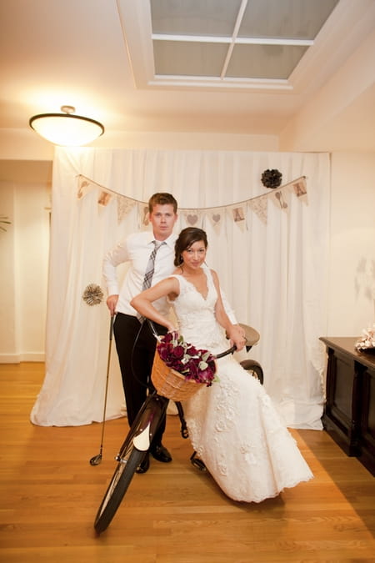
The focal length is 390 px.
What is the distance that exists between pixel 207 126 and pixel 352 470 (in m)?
2.83

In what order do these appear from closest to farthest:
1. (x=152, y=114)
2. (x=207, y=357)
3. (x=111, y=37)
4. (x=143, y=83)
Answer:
1. (x=207, y=357)
2. (x=111, y=37)
3. (x=143, y=83)
4. (x=152, y=114)

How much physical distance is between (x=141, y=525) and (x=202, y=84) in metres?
2.62

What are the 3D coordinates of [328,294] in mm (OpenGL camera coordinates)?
(1178, -104, -3215)

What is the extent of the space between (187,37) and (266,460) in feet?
7.57

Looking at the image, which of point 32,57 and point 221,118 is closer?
point 32,57

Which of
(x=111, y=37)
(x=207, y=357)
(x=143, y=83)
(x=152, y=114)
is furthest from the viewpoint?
(x=152, y=114)

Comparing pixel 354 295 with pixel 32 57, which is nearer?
pixel 32 57

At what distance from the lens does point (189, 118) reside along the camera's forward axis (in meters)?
3.13

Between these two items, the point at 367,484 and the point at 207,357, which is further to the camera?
the point at 367,484

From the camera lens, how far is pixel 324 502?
2145 millimetres

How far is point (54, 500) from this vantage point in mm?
2121

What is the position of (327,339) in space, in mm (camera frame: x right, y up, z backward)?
(1096, -451, -3025)

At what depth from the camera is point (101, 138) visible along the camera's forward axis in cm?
347

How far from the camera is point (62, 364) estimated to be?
3.14 metres

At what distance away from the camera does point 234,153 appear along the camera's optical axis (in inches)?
125

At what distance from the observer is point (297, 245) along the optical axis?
3.18m

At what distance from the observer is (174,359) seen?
1698 millimetres

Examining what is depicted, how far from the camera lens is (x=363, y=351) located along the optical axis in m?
2.63

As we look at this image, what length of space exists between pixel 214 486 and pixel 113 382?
1.28m

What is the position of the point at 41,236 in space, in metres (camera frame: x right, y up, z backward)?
(-1.81, 0.56, -4.78)

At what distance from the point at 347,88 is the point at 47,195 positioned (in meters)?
3.68

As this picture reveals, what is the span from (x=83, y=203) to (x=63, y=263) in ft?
1.70
